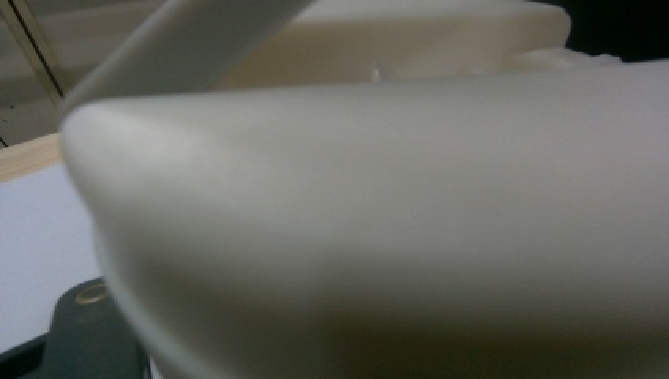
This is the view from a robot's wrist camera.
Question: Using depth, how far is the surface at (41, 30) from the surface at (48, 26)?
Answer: around 2.2 cm

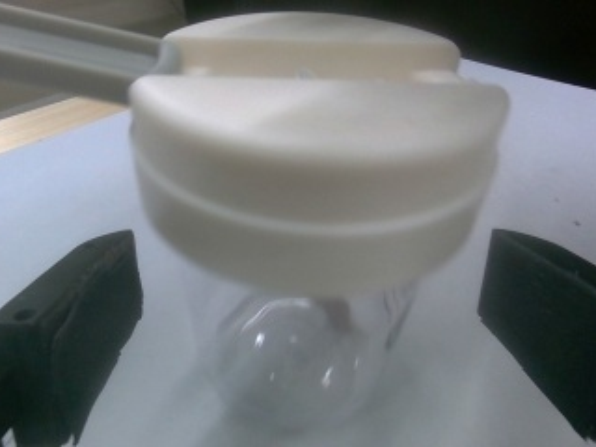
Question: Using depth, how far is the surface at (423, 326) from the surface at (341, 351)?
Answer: around 3.9 cm

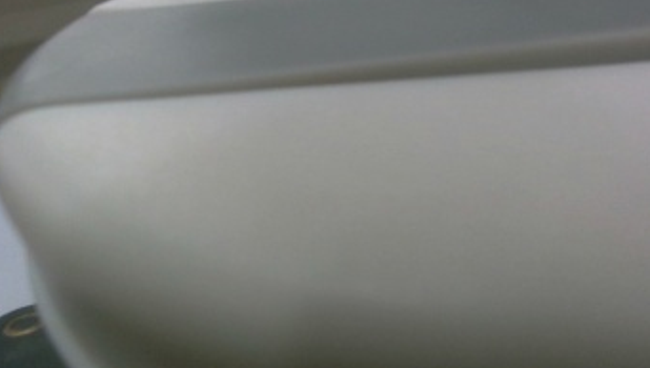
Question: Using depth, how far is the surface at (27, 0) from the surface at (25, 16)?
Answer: around 3.9 cm

